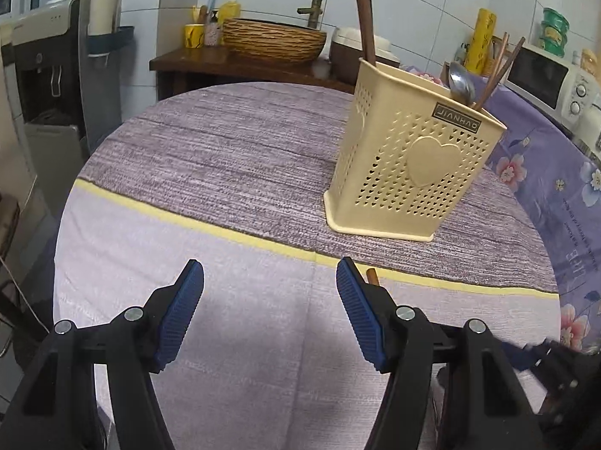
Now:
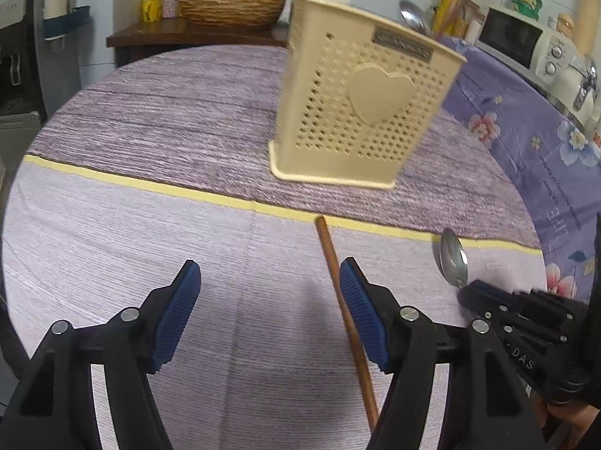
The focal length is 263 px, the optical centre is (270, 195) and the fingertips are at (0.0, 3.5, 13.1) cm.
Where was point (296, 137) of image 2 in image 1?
[356, 196]
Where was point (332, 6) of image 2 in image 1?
[401, 82]
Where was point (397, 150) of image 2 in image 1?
[440, 208]
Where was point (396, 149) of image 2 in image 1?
[439, 207]
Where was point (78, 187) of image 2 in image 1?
[139, 223]
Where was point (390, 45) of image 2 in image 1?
[447, 119]
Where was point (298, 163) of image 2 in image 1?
[353, 217]
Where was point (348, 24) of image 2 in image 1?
[414, 99]
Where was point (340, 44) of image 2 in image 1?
[405, 118]
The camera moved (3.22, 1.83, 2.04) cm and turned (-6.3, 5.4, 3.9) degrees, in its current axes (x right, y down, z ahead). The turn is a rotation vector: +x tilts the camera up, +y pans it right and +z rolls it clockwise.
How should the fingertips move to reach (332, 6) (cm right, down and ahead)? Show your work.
In image 1: (401, 82)
Lens distortion: too large to triangulate
Depth ~ 12.6 cm
Right of the camera ~ 3.8 cm
Down from the camera ~ -11.5 cm
Offset = (right, down, depth) - fingertips = (3.8, -11.5, 12.6) - (0.0, 3.5, 13.1) = (3.8, -15.0, -0.5) cm
Between the fingers? no
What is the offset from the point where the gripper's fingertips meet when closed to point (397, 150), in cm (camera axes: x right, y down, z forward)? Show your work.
In image 1: (440, 208)
Lens distortion: too large to triangulate
Depth ~ 21.8 cm
Right of the camera ~ 11.7 cm
Down from the camera ~ -4.1 cm
Offset = (right, down, depth) - fingertips = (11.7, -4.1, 21.8) - (0.0, 3.5, 13.1) = (11.7, -7.6, 8.7) cm
Between the fingers? no
